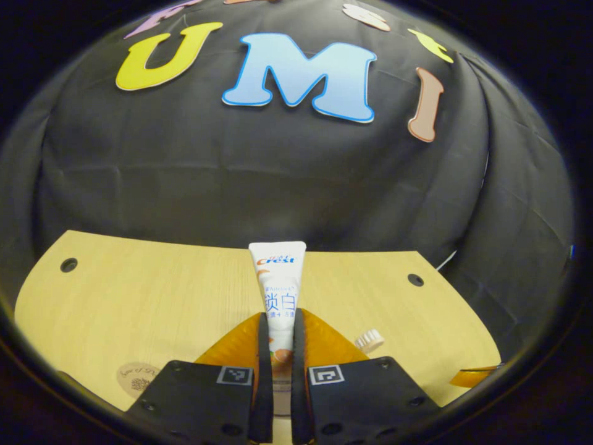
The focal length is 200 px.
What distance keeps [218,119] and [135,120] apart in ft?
0.906

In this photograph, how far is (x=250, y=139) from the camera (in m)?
0.469

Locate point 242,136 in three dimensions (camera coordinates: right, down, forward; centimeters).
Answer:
(-13.9, -26.0, 46.3)

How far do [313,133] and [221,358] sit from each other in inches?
22.15

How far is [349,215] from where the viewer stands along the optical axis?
0.638 meters

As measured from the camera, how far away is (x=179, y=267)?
1.186 ft

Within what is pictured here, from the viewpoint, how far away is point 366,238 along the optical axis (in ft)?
2.320

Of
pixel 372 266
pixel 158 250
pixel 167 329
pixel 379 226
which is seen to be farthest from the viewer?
pixel 379 226

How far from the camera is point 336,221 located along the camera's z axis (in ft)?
2.087

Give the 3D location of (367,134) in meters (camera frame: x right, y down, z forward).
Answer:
(0.223, -0.306, 0.521)

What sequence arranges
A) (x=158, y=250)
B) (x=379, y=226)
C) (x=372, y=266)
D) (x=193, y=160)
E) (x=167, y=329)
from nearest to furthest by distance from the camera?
(x=167, y=329) < (x=158, y=250) < (x=193, y=160) < (x=372, y=266) < (x=379, y=226)

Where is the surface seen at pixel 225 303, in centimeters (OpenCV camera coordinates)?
(-12.9, 17.3, 32.0)

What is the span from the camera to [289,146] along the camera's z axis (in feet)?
1.637

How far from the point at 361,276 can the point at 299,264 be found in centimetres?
37.6

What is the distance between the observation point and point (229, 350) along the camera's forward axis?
81mm

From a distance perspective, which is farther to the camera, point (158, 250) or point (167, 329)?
point (158, 250)

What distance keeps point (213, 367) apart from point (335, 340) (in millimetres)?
71

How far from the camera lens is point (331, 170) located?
0.554 m

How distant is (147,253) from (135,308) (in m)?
0.175

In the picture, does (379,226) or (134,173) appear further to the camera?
(379,226)

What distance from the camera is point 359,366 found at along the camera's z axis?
0.062 meters

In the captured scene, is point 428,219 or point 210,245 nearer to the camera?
point 210,245

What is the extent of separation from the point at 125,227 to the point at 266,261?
24.43 inches
